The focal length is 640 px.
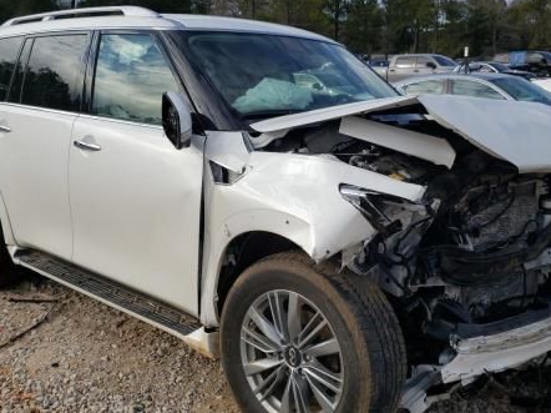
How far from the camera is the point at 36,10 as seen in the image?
6110 centimetres

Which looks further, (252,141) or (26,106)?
(26,106)

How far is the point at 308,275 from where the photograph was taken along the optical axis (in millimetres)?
2617

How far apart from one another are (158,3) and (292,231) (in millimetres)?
64780

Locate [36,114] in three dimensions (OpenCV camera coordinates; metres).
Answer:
(-1.52, -0.59, 4.08)

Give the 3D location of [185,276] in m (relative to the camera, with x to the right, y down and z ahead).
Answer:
(-0.45, 0.35, 3.18)

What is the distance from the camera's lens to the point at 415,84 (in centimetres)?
1024

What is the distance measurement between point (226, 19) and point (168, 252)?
1.62 metres

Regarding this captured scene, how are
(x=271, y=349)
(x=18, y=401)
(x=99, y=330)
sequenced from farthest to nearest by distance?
(x=99, y=330), (x=18, y=401), (x=271, y=349)

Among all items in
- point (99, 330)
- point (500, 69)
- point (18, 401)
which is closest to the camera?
point (18, 401)

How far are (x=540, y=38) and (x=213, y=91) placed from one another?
79.8 meters

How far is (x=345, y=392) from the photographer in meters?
2.59

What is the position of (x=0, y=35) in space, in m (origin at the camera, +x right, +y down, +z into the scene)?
(-2.01, -1.25, 4.68)

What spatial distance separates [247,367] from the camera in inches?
116

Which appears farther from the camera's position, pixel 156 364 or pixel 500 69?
pixel 500 69

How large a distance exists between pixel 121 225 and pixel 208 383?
983mm

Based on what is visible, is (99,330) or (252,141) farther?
(99,330)

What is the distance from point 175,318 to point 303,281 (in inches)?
36.8

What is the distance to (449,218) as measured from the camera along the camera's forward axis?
291 cm

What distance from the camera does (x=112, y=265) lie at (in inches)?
142

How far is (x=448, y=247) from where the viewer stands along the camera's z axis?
2793mm

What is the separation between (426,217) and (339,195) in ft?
1.43

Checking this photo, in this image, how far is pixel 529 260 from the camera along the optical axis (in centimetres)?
306
